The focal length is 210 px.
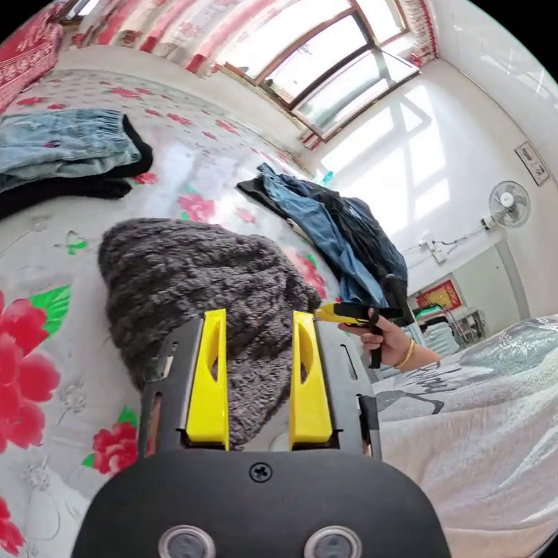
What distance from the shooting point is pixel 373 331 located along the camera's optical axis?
0.35 meters

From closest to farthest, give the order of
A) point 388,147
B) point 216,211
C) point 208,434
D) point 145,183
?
point 208,434 < point 145,183 < point 216,211 < point 388,147

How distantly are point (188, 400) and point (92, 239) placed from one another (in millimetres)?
320

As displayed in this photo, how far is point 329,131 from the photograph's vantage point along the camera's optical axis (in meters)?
1.86

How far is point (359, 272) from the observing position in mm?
809

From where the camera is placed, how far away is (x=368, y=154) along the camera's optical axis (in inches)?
77.81

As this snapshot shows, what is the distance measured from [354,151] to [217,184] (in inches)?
83.88

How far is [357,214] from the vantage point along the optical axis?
3.615ft

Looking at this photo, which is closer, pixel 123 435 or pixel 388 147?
pixel 123 435

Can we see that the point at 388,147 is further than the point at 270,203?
Yes

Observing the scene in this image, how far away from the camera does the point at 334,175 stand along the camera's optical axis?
222.6cm

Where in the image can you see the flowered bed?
(6, 364)

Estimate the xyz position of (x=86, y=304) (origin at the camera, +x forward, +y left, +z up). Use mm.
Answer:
(185, 239, -21)

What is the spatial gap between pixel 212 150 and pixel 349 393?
3.152 feet

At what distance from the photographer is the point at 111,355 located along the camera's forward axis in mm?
178

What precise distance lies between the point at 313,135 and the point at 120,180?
8.156ft

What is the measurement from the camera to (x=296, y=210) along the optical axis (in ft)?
2.79

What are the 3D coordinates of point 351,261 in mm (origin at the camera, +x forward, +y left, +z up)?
(811, -291, 75)
